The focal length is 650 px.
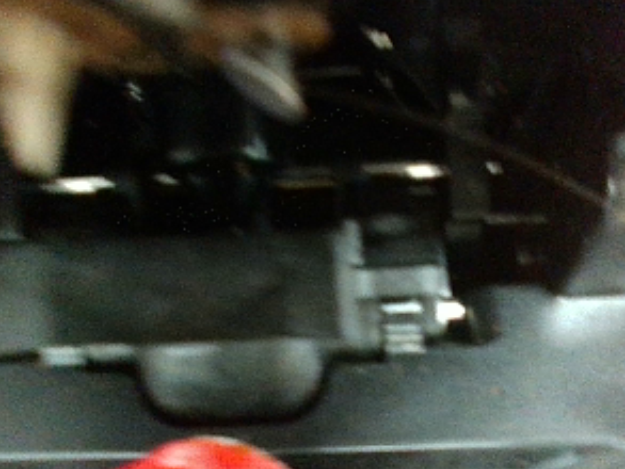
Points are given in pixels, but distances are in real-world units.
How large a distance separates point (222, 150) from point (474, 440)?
1.80 inches

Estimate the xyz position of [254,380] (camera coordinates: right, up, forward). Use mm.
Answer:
(-7, -17, 78)

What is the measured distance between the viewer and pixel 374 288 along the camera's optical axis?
7.4 cm

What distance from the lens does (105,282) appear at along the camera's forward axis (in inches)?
2.18

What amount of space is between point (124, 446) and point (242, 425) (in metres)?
0.014

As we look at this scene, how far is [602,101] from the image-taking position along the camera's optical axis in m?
0.067

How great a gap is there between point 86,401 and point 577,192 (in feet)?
0.210

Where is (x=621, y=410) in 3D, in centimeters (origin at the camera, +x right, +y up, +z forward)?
(3.6, -2.1, 7.7)

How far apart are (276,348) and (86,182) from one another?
0.117 ft

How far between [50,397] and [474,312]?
54mm

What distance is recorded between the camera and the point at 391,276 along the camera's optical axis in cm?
7.4

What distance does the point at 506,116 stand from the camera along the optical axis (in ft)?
0.269

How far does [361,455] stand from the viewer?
78mm

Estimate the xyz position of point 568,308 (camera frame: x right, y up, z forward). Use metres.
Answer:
(0.032, -0.009, 0.083)

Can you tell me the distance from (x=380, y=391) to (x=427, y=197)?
0.087 feet

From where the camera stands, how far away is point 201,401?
0.260 feet

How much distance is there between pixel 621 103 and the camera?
0.210 ft

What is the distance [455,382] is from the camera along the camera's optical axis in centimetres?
8.0
